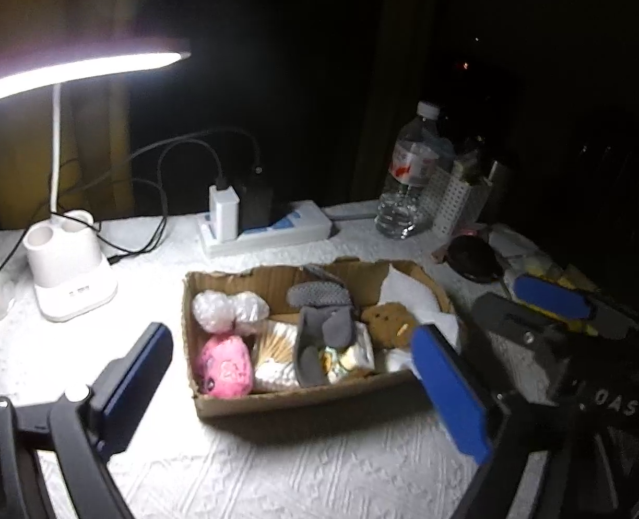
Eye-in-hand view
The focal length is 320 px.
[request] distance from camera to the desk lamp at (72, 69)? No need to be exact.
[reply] 12 cm from the camera.
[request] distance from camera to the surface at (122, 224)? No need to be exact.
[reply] 39 cm from the camera.
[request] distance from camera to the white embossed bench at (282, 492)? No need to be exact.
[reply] 21 cm from the camera.
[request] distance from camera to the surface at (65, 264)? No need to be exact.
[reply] 27 cm from the camera.
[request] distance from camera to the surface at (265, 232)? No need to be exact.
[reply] 42 cm from the camera.
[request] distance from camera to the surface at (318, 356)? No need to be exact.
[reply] 28 cm from the camera.
